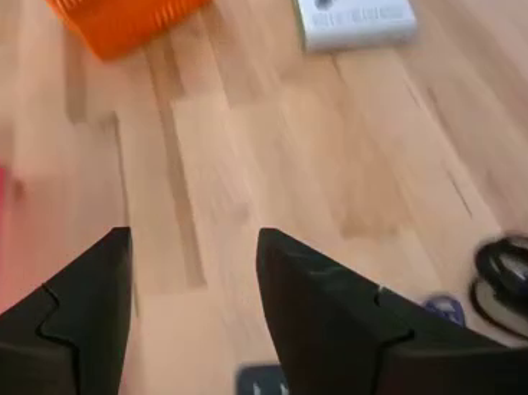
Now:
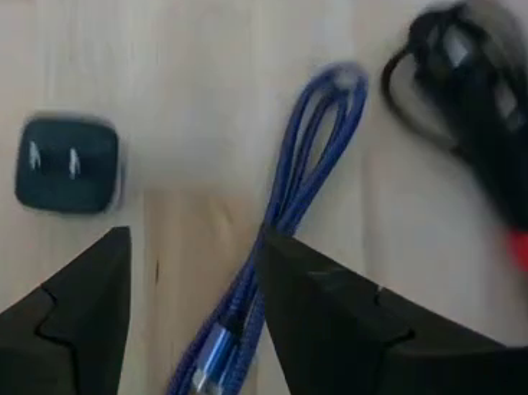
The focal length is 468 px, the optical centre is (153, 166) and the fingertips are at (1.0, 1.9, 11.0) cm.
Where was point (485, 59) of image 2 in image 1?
out of view
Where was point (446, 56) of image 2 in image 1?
[513, 273]
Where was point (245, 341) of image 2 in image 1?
out of view
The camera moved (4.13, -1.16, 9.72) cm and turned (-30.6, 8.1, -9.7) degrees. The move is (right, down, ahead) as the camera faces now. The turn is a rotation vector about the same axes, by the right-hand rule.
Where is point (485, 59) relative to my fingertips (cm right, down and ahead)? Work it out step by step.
In image 1: out of view, so can't triangulate
Depth ≈ 17.6 cm
Right of the camera ≈ 12.7 cm
Down from the camera ≈ -4.1 cm
Offset = (right, down, depth) − fingertips = (12.7, -4.1, 17.6) − (1.0, 1.9, 11.0) = (11.7, -6.0, 6.6) cm
If I closed now, would that point be between the fingertips? no
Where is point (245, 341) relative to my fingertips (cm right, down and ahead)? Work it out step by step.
In image 1: out of view, so can't triangulate
Depth ≈ 17.6 cm
Right of the camera = (x − centre x) × depth / focal length = (245 − 153) × 17.6 / 468 = 3.5 cm
Down from the camera = (y − centre y) × depth / focal length = (341 − 166) × 17.6 / 468 = 6.6 cm
Offset = (right, down, depth) − fingertips = (3.5, 6.6, 17.6) − (1.0, 1.9, 11.0) = (2.5, 4.7, 6.6) cm
If I closed now, would that point be between the fingertips? no
